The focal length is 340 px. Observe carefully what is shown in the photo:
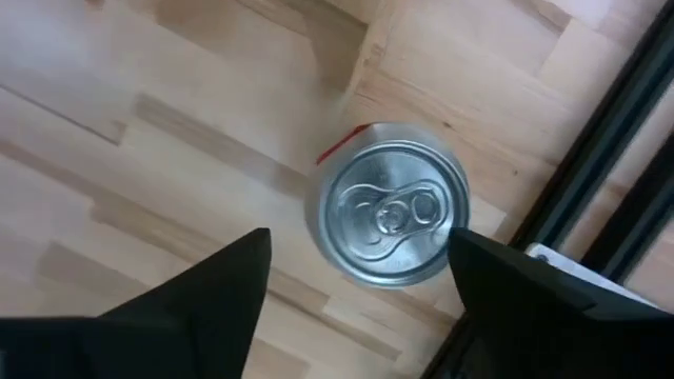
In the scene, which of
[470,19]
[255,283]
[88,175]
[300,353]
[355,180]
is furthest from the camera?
[300,353]

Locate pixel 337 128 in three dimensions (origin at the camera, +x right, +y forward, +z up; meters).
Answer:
(0.002, 0.233, 0.039)

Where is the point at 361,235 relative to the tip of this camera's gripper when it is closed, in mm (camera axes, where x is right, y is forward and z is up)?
(-1, 14, 1)

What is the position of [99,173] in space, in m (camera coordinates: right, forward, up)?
(-0.167, 0.240, 0.009)

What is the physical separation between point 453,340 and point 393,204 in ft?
0.623

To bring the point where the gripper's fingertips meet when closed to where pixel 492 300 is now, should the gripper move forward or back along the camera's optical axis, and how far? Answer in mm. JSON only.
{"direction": "back", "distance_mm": 26}

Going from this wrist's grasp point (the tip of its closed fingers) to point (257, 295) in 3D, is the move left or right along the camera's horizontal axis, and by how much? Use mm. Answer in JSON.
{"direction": "left", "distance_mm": 31}

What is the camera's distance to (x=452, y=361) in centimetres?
25.7

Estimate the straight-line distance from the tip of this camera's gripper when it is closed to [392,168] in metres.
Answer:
0.028

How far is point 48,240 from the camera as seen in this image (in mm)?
250

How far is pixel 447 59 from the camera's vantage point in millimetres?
225

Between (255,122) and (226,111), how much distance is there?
0.068 feet

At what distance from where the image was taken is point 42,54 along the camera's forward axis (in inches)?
8.87

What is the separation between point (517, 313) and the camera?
0.074m

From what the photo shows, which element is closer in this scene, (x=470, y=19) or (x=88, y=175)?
(x=470, y=19)

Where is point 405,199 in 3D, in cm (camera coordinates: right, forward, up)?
(2.5, 12.2, -0.5)

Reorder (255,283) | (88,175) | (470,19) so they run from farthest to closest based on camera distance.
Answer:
1. (88,175)
2. (470,19)
3. (255,283)

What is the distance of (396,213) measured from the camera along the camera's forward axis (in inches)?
4.82

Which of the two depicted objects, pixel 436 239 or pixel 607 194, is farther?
pixel 607 194

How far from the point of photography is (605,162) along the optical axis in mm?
217

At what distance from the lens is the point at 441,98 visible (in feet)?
0.752

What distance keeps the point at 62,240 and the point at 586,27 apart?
392mm

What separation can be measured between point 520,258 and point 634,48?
23.1 centimetres

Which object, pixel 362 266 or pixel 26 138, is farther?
pixel 26 138

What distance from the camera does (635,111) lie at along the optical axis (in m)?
0.213

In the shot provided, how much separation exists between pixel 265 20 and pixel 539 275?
214 millimetres

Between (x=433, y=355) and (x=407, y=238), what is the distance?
0.188m
